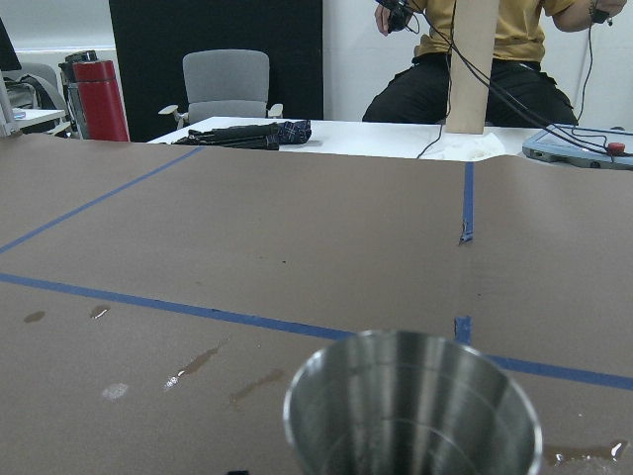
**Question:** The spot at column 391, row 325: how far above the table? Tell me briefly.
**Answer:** Its height is 0.0 centimetres.

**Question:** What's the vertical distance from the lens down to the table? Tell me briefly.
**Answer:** It's 18.6 centimetres up.

